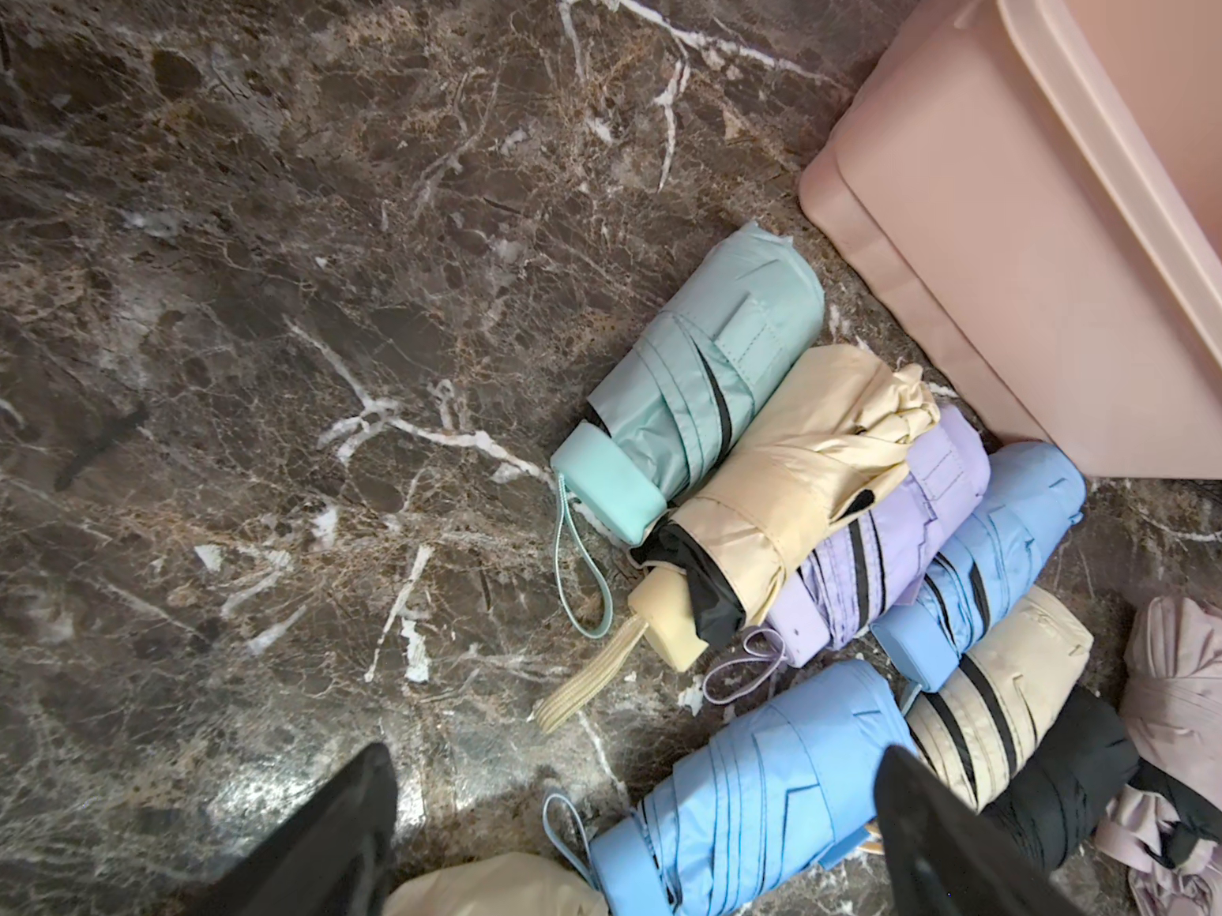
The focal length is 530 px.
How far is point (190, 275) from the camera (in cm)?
20.4
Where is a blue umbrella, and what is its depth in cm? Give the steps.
Location: (990, 561)
Opposite edges: (900, 671), (1061, 452)
Size in the image = √((1061 - 900)² + (671 - 452)²) = 272 px
True size ≈ 16.4 cm
Depth = focal length · true size / size in the image = 530 · 16.4 / 272 = 32.0 cm
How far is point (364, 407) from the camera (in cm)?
22.3
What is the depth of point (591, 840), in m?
0.25
